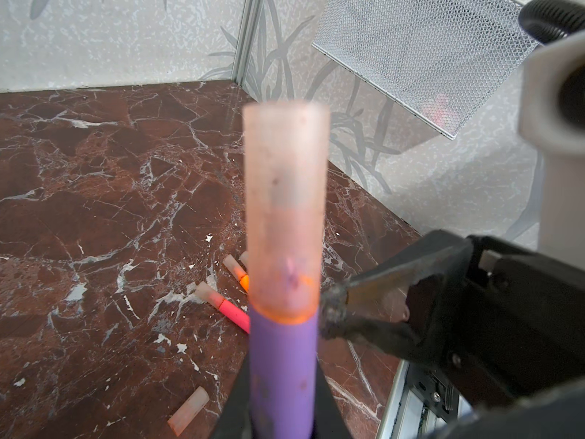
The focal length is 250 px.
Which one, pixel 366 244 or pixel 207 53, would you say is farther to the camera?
pixel 207 53

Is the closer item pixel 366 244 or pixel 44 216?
pixel 44 216

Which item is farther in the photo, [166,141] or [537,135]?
[166,141]

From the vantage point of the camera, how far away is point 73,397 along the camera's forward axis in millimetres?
207

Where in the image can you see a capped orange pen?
[243,281]

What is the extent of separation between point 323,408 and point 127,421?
244mm

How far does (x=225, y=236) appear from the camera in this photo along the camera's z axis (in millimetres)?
373

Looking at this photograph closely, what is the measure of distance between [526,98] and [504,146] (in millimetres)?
563

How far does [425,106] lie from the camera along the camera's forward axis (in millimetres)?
488

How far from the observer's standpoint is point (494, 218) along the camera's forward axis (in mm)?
577

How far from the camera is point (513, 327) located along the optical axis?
4.17 inches

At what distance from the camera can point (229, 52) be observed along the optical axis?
72.0cm

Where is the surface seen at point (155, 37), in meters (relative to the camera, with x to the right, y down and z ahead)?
(-0.312, -0.386, 0.543)

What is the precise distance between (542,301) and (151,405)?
0.952 feet

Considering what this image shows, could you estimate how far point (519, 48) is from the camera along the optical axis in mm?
407

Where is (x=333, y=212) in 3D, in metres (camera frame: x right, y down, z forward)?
(0.084, -0.014, 0.519)

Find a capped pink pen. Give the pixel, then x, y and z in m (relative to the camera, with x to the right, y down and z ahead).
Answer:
(223,306), at (-0.084, 0.098, 0.295)

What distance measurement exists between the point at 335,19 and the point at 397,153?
317 mm

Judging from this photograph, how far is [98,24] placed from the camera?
1.481 ft
